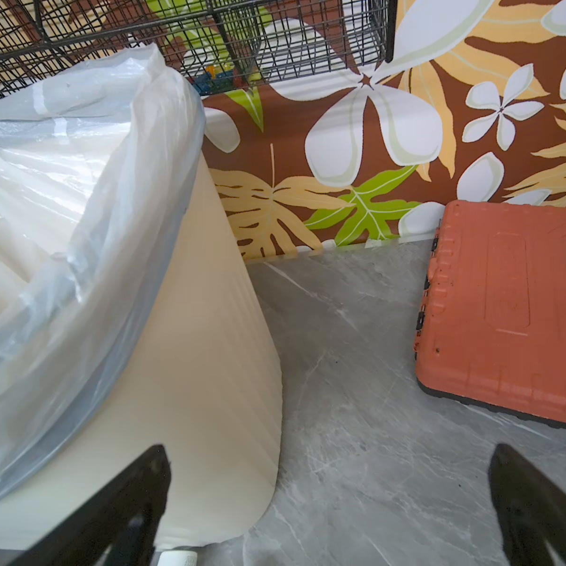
| the orange-red tool case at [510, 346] left-right relation to gripper | right |
| remaining stroke from the jaw tips to the orange-red tool case | 18.8 centimeters |
